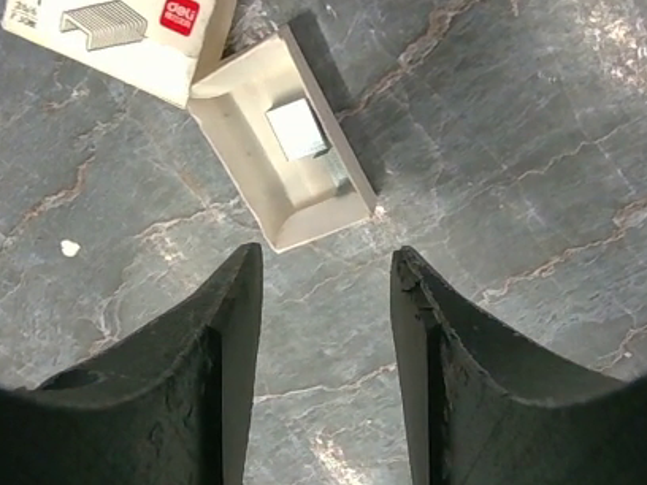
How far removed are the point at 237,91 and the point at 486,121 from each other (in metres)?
0.07

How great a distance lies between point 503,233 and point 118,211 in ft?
0.39

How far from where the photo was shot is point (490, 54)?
0.15 metres

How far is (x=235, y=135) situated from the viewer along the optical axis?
0.17 m

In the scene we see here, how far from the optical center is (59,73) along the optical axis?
0.583 feet

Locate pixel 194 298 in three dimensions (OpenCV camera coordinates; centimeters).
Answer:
(-2.3, 1.0, 11.2)

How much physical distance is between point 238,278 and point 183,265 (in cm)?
8.5

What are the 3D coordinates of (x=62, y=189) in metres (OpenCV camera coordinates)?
(-0.083, -0.017, 0.198)

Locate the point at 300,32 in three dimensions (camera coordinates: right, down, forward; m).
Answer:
(-0.006, -0.054, 0.157)

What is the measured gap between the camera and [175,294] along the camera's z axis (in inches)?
8.21

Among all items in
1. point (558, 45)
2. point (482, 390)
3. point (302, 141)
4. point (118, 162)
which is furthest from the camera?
point (118, 162)

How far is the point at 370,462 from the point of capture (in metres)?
0.23

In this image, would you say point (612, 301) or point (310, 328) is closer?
point (612, 301)

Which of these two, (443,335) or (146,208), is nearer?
(443,335)

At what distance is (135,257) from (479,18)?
0.13 metres

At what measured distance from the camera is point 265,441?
0.23 meters

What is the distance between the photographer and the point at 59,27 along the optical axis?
152 mm

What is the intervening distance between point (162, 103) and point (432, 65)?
0.08 metres

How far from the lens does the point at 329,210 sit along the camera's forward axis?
0.17 meters

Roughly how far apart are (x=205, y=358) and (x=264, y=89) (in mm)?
95

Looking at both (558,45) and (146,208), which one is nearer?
(558,45)

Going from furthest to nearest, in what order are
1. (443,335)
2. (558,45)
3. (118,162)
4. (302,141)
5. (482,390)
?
(118,162) → (302,141) → (558,45) → (443,335) → (482,390)

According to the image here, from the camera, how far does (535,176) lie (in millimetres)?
162
